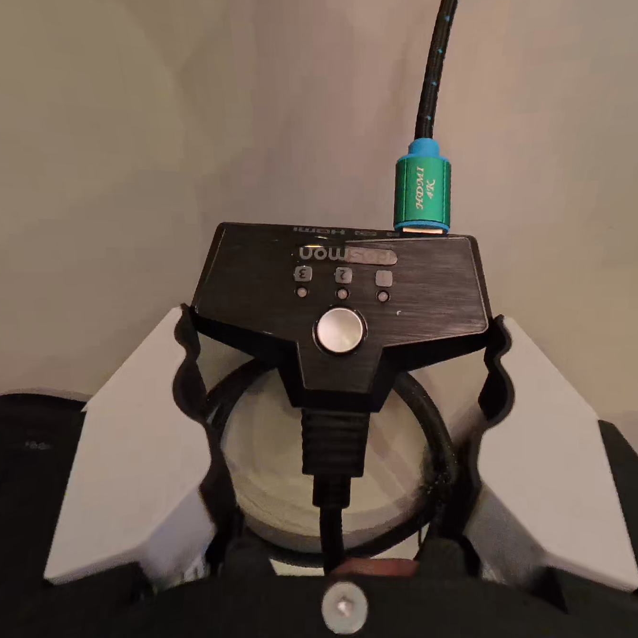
> Could you estimate how far the surface at (153, 395) is from the camera? No need to be exact. Write numbers in words.
Nine centimetres.
> Could you estimate how far the switch seen at (332, 264) is from the camera? No need to be exact. Write numbers in words.
Thirteen centimetres.
> Could you estimate how far the surface at (356, 471) is from the camera? No need to be exact. Write numbers in words.
Twelve centimetres.
> Could you estimate how far the surface at (354, 379) is from the camera? No need to be exact. Write numbers in words.
Twelve centimetres.
> Could you estimate how far the surface at (347, 257) is from the camera? No need to be exact. Write numbers in words.
Thirteen centimetres.
> Could you estimate how far the surface at (345, 408) is from the camera? No need to be exact. Write numbers in words.
Twelve centimetres.
